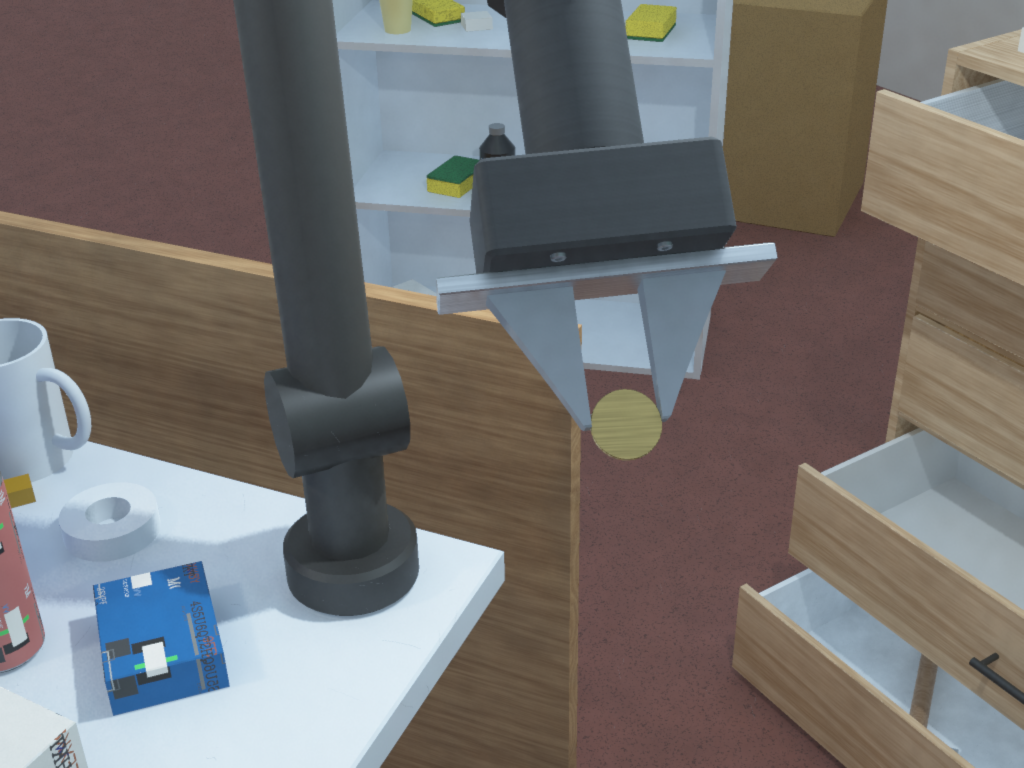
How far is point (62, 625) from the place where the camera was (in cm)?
87.1

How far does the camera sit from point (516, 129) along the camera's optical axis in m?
2.64

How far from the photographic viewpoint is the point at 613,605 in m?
2.00

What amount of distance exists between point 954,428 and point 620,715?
0.59 metres

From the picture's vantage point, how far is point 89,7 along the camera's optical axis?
4798mm

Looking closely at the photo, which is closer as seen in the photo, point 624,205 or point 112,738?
point 624,205

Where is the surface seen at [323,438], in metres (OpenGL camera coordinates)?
(-0.115, -0.033, -0.803)

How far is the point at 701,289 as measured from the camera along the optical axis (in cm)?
43.0

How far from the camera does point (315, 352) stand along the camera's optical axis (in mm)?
790

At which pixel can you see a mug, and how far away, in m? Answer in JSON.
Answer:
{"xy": [35, 404], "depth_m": 0.984}

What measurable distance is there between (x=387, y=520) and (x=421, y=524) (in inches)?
8.47

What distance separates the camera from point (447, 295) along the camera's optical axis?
0.42m

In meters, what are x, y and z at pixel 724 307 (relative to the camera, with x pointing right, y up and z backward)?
(0.450, 0.162, -2.792)

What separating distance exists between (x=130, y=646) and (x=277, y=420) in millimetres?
164

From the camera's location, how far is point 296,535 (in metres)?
0.89

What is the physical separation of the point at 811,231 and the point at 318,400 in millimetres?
2452

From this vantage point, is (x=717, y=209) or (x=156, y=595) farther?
(x=156, y=595)

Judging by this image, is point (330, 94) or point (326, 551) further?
point (326, 551)
